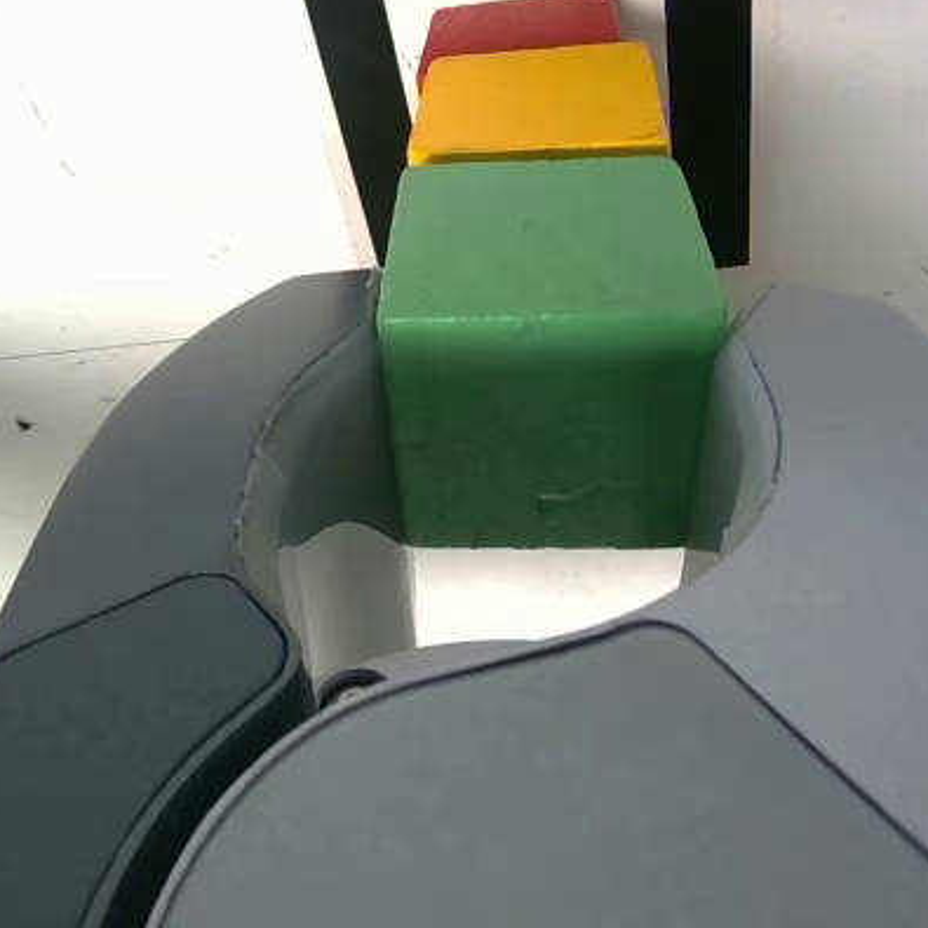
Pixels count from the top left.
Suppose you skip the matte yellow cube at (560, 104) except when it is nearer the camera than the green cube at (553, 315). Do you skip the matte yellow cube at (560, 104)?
Yes.
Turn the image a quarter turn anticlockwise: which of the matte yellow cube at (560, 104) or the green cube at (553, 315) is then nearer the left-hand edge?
The matte yellow cube.
